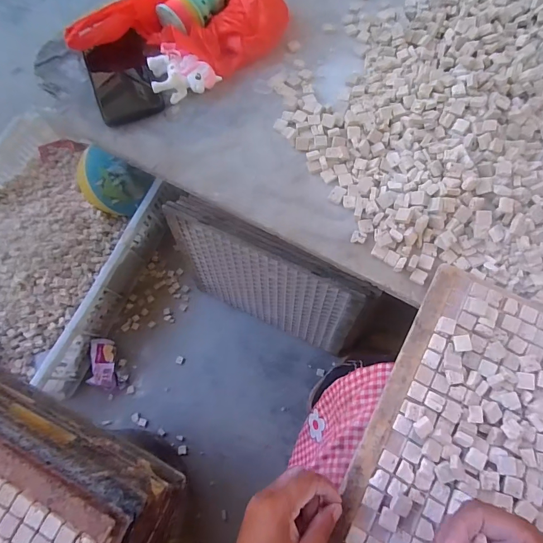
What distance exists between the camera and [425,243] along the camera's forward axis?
40.9cm

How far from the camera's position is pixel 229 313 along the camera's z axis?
0.92 meters

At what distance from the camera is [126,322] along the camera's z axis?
0.95 meters

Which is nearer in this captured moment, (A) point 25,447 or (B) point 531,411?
(B) point 531,411

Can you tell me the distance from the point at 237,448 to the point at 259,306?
0.982 feet

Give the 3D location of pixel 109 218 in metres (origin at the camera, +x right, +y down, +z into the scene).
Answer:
(-0.382, -0.129, 0.927)

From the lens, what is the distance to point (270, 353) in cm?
87.3

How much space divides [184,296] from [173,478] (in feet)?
1.73

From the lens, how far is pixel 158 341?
941 mm

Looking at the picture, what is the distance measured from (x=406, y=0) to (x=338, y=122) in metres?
0.25

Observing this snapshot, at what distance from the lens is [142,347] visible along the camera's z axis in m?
0.94

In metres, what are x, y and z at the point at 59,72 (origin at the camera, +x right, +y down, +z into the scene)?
(-0.294, -0.279, 0.541)

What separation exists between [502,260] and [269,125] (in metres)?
0.32

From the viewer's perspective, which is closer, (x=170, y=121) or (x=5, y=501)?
(x=5, y=501)

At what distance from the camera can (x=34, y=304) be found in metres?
0.84

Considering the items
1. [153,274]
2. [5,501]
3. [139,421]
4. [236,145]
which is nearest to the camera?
[5,501]

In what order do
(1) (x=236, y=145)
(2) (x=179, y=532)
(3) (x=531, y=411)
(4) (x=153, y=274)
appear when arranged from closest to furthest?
1. (3) (x=531, y=411)
2. (1) (x=236, y=145)
3. (2) (x=179, y=532)
4. (4) (x=153, y=274)

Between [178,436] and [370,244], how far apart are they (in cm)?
66.0

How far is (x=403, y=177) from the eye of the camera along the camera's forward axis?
417 mm

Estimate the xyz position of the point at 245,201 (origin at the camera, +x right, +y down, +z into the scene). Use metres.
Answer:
(-0.029, -0.085, 0.450)

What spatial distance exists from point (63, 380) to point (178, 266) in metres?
0.35

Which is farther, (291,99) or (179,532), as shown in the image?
(179,532)

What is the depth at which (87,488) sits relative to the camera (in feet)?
1.28
